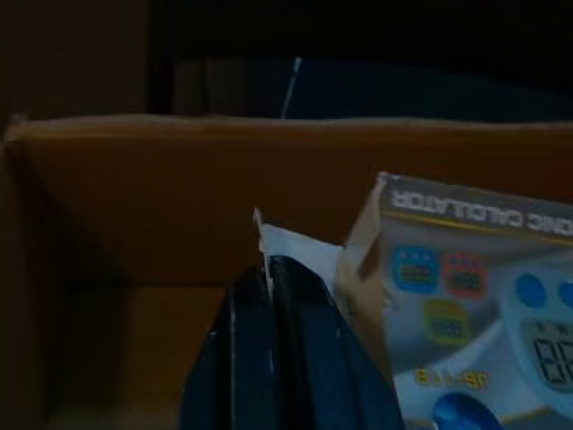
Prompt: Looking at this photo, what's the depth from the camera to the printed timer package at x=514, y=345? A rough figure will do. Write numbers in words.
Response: one hundred fourteen millimetres

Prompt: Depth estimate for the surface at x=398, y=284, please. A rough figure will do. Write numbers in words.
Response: one hundred ten millimetres

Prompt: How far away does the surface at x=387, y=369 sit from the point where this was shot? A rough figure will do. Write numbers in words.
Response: ninety-nine millimetres

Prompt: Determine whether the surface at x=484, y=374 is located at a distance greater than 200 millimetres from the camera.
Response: no

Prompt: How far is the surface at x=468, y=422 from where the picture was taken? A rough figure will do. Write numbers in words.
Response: ninety-nine millimetres

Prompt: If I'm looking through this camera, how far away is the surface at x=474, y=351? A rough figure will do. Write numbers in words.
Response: one hundred nine millimetres

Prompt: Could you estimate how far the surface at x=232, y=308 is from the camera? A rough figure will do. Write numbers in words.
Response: eighty-seven millimetres

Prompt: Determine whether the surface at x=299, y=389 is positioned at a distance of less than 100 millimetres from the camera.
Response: yes

